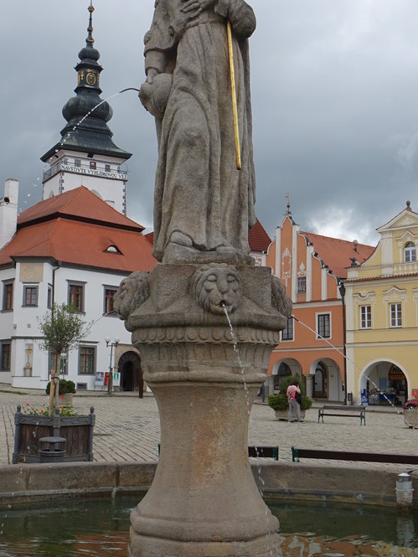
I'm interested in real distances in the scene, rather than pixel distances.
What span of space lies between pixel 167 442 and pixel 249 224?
1835 mm

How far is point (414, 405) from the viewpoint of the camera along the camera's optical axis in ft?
102

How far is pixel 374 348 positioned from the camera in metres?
38.9

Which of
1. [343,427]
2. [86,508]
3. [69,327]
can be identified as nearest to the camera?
[86,508]

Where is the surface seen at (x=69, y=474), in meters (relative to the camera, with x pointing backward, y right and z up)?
(-7.11, -1.35, -1.91)

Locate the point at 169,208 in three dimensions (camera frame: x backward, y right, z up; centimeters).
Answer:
(-537, -29, 51)

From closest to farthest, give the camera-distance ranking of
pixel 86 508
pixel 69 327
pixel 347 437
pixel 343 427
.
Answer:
1. pixel 86 508
2. pixel 347 437
3. pixel 343 427
4. pixel 69 327

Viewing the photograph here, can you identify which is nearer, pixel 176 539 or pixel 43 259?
pixel 176 539

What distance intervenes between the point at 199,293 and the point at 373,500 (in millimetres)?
3624

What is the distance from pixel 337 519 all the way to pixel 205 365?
2.85 metres

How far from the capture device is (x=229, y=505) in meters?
4.57

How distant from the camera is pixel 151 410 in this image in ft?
84.4

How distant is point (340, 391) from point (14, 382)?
18.0 m

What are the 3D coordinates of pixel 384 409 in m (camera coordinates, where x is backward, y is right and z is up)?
(-35.03, 8.32, -6.22)

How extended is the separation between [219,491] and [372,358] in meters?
35.5

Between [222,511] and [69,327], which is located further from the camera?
[69,327]

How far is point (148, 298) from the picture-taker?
16.2 ft

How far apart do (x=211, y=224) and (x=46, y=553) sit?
2663 mm

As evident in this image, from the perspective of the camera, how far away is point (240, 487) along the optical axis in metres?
4.68

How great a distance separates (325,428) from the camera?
1977cm

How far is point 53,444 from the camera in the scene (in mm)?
9343

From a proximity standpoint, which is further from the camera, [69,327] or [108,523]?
[69,327]

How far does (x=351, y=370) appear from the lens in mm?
39504
